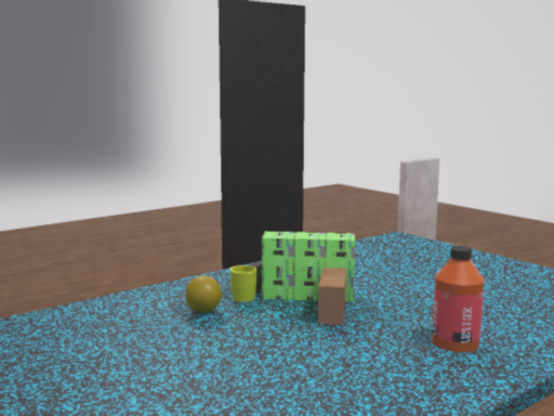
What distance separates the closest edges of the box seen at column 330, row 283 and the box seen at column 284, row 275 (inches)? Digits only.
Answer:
0.3
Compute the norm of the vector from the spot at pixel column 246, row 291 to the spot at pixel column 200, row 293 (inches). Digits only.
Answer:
4.2
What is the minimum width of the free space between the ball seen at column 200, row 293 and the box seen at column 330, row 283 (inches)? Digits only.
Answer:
6.5
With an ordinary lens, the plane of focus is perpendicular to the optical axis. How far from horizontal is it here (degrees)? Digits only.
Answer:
78
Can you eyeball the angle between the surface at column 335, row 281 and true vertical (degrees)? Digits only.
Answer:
89
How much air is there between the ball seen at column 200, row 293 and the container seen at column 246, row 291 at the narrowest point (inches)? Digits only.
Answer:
1.6
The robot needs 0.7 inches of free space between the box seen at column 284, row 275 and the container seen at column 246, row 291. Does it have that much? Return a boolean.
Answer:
false
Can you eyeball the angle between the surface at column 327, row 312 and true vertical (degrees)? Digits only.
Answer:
0
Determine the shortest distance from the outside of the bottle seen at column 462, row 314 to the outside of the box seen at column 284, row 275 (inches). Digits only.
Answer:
7.3
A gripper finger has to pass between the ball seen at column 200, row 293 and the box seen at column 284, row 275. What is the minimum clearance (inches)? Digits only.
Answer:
3.4
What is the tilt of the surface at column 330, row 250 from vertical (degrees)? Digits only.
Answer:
0
